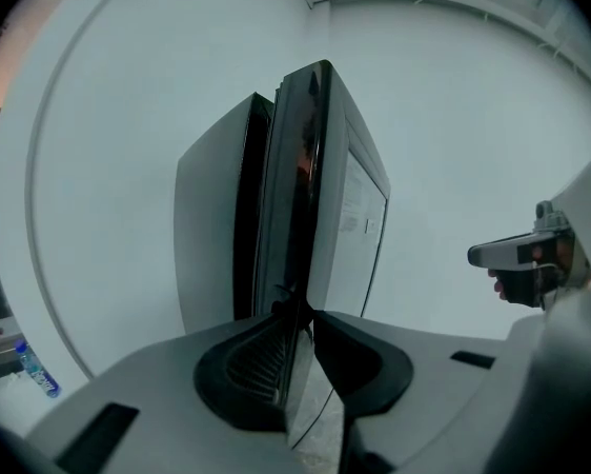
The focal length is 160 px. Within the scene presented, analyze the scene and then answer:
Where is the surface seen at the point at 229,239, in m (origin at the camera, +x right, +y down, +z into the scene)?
(-0.057, 0.003, 0.132)

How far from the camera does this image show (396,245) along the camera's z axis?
676 mm

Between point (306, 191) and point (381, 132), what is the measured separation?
844 mm

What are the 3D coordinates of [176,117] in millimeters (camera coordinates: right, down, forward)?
(-308, -304, 288)

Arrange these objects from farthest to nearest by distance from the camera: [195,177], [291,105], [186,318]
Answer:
[186,318] > [195,177] > [291,105]

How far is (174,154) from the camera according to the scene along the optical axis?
0.318 metres

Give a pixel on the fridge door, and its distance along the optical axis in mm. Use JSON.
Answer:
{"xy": [308, 190], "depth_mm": 89}

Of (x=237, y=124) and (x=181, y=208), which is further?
(x=181, y=208)

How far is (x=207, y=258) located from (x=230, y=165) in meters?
0.101

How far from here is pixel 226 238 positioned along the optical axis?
0.135 metres

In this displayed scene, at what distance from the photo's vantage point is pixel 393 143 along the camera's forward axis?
627 mm

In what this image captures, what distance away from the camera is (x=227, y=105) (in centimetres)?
40.3

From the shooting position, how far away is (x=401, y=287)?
68.5cm

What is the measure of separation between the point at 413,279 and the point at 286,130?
2.837ft

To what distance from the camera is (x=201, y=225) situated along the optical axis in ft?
0.559

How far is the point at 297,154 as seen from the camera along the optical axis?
0.091 m

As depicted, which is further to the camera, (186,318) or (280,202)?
(186,318)

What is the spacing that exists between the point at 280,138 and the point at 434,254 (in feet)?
2.859
